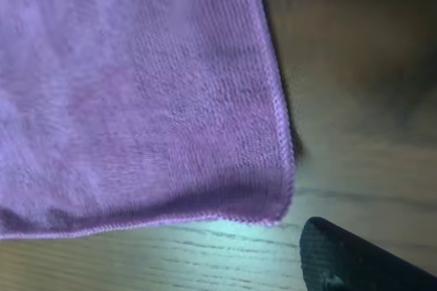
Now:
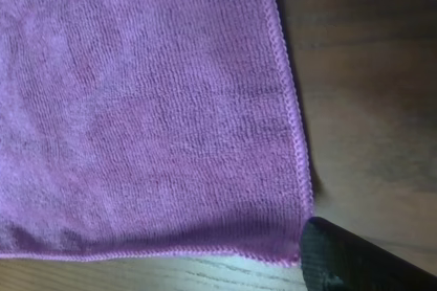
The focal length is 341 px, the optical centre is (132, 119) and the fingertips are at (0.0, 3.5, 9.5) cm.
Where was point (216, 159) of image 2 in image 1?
[197, 125]
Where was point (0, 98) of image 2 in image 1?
out of view
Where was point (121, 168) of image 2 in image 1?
[103, 140]
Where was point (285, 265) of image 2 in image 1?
[267, 224]
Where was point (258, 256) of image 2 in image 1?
[241, 218]
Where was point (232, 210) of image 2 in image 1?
[215, 176]
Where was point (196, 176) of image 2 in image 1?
[178, 143]
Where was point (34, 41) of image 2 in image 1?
[7, 15]
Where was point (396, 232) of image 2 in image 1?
[374, 185]
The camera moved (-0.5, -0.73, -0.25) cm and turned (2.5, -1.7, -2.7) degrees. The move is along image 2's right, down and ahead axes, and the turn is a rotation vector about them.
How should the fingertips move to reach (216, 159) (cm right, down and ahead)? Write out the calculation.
Match in image 1: (197, 125)
Lens distortion: small
Corrected for the turn = (197, 125) rotated by (-2.5, 1.7, 2.7) degrees = (207, 143)
Disparity in y = 143 − 159 = -16 px
Pixels from centre = 143 − 119 = 24 px
Depth = (focal length × move down − pixels from centre × move ahead) ÷ disparity = (341 × (-0.73) − 24 × (-0.25)) ÷ (-16) = (-248.93 − (-6)) ÷ (-16) = -242.93 ÷ (-16) = 15.2 cm
Right of the camera = (x − centre x) × depth ÷ focal length = (216 − 132) × 15.2 ÷ 341 = 3.7 cm
Down from the camera = (y − centre y) × depth ÷ focal length = (159 − 119) × 15.2 ÷ 341 = 1.8 cm
Offset = (right, down, depth) − fingertips = (3.7, 1.8, 15.2) − (0.0, 3.5, 9.5) = (3.7, -1.7, 5.7) cm
Between the fingers? no
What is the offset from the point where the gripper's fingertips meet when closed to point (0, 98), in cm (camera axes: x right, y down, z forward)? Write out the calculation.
Match in image 1: out of view, so can't triangulate
Depth ≈ 22.0 cm
Right of the camera = (x − centre x) × depth ÷ focal length = (0 − 132) × 22.0 ÷ 341 = -8.5 cm
Down from the camera = (y − centre y) × depth ÷ focal length = (98 − 119) × 22.0 ÷ 341 = -1.4 cm
Offset = (right, down, depth) − fingertips = (-8.5, -1.4, 22.0) − (0.0, 3.5, 9.5) = (-8.5, -4.9, 12.5) cm
Between the fingers? no
